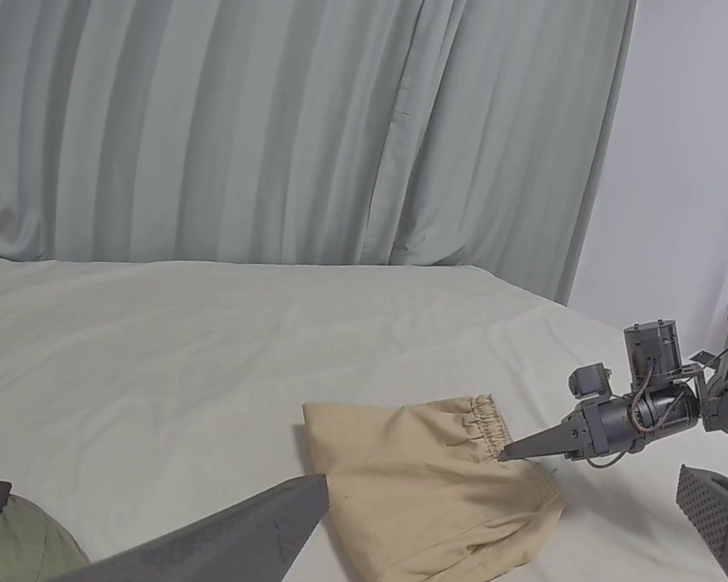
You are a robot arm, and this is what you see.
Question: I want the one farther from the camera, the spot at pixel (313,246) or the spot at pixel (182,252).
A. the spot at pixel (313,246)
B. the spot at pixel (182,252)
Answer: A.

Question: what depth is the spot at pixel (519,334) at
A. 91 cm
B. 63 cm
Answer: A.

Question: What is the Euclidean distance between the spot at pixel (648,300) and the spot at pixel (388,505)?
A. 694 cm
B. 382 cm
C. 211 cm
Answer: C.

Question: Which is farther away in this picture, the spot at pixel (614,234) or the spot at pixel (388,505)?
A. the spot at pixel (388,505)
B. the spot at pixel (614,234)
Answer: B.

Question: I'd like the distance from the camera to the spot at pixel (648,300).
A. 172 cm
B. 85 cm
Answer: A.

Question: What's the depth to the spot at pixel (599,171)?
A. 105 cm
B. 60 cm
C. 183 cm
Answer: C.

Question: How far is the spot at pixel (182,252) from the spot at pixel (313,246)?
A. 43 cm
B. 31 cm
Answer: A.

